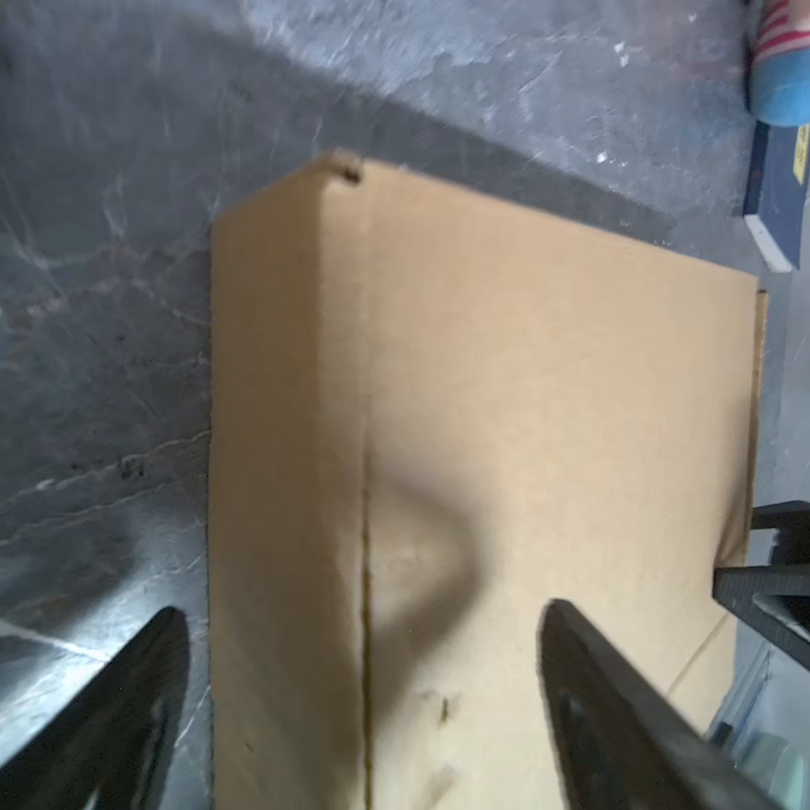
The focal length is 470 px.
| sideways offset of the cardboard at (486,377) from fingertips | Right: 3 cm. |
| EE-frame vertical error the cardboard at (486,377) | Up: 4 cm. |
